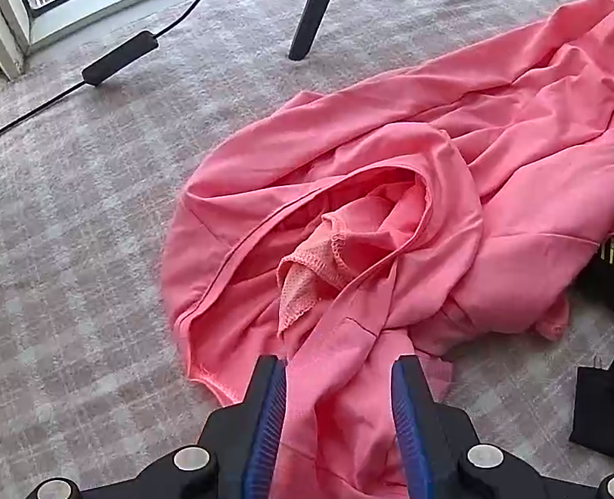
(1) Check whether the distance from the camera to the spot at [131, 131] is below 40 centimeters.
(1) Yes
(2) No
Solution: 1
